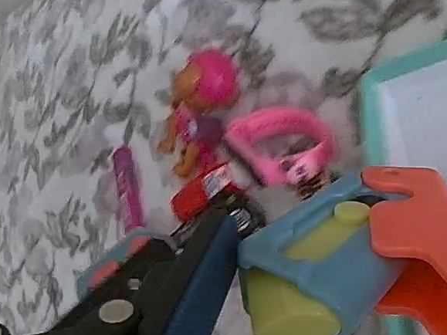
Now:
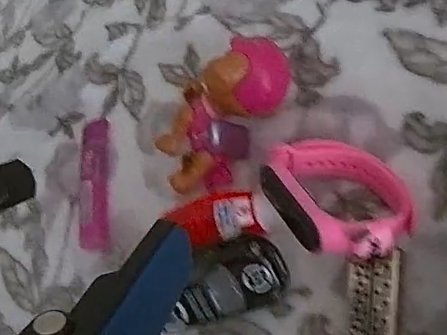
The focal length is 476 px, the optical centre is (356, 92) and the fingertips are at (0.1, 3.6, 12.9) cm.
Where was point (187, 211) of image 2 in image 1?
[187, 188]
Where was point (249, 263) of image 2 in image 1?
[231, 211]
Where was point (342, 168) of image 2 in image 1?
[282, 126]
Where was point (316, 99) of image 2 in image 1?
[263, 81]
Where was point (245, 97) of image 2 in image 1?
[206, 95]
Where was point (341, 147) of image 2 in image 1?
[279, 110]
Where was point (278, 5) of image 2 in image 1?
[226, 20]
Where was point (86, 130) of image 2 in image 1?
[114, 158]
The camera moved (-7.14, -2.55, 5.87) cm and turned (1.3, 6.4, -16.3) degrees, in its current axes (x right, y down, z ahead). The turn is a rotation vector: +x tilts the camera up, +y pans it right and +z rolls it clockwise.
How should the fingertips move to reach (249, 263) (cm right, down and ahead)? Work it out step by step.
In image 1: (231, 211)
Lens distortion: significant, but it mostly cancels in the depth
Corrected for the turn = (231, 211) rotated by (-1.3, -6.4, 16.3) degrees = (140, 178)
Parallax in x = 140 - 249 = -109 px
Pixels from centre = 140 - 356 = -216 px
Depth = (focal length * move right - pixels from centre * move ahead) / parallax = (476 * (-7.14) - (-216) * 5.87) / (-109) = (-3398.64 - (-1267.92)) / (-109) = -2130.72 / (-109) = 19.5 cm
Right of the camera ~ -4.7 cm
Down from the camera ~ 7.5 cm
Offset = (right, down, depth) - fingertips = (-4.7, 7.5, 19.5) - (0.1, 3.6, 12.9) = (-4.8, 3.9, 6.6) cm
Between the fingers? no
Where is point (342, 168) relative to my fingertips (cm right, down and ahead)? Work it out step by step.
In image 1: (282, 126)
Lens distortion: small
Corrected for the turn = (282, 126) rotated by (-1.3, -6.4, 16.3) degrees = (219, 107)
Parallax in x = 219 - 342 = -123 px
Pixels from centre = 219 - 356 = -137 px
Depth = (focal length * move right - pixels from centre * move ahead) / parallax = (476 * (-7.14) - (-137) * 5.87) / (-123) = (-3398.64 - (-804.19)) / (-123) = -2594.45 / (-123) = 21.1 cm
Right of the camera = (x - centre x) * depth / focal length = (342 - 356) * 21.1 / 476 = -0.6 cm
Down from the camera = (y - centre y) * depth / focal length = (168 - 92) * 21.1 / 476 = 3.4 cm
Offset = (right, down, depth) - fingertips = (-0.6, 3.4, 21.1) - (0.1, 3.6, 12.9) = (-0.7, -0.2, 8.2) cm
Between the fingers? no
